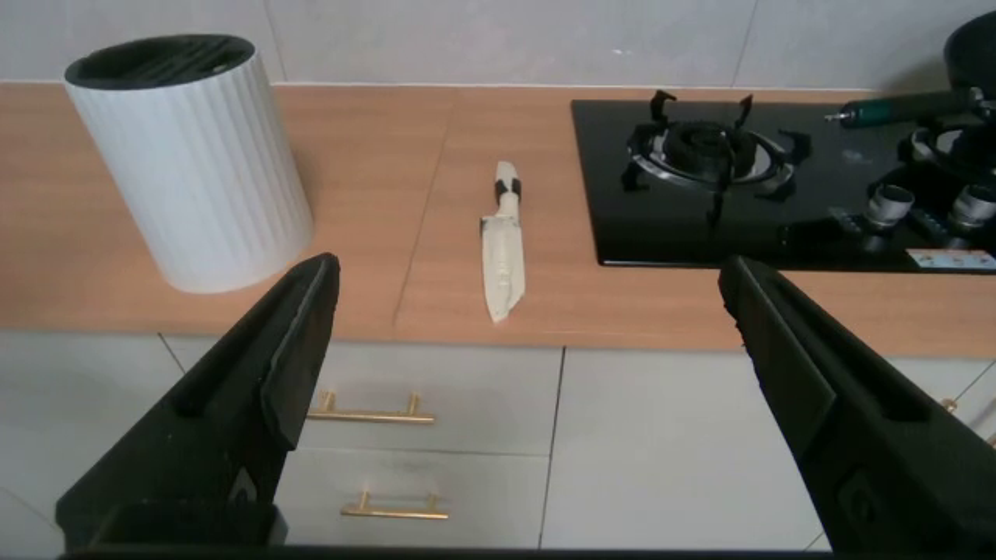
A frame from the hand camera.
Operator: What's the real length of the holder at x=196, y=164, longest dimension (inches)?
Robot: 9.2 inches.
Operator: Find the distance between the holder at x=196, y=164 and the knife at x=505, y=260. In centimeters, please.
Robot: 28.4 centimeters.
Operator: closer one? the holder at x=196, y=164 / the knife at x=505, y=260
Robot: The holder.
